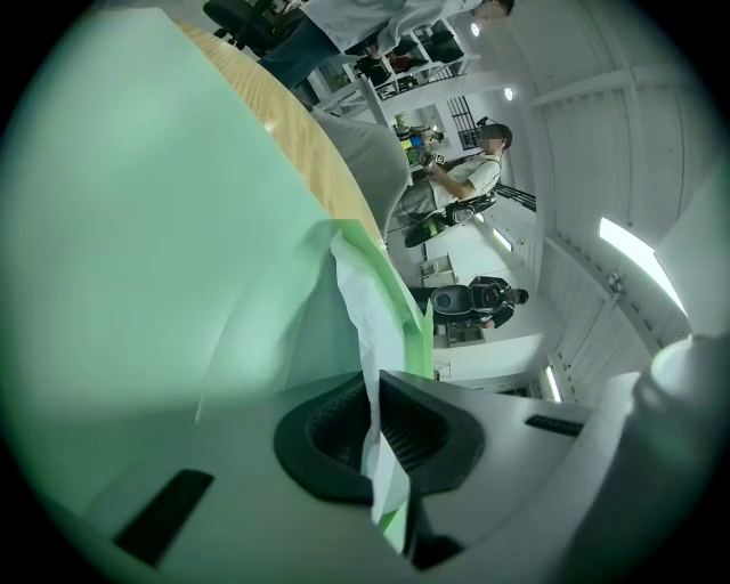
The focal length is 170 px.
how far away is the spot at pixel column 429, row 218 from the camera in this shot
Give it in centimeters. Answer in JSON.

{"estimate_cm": 125.8}

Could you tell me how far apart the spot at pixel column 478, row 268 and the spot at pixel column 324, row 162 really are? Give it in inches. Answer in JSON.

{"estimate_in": 183.9}

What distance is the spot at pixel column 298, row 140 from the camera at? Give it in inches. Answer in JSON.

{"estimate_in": 5.5}

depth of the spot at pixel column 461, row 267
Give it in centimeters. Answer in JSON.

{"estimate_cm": 416.0}

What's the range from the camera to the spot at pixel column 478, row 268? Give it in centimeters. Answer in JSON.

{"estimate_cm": 386.0}

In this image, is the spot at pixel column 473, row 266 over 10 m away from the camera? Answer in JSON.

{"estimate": false}

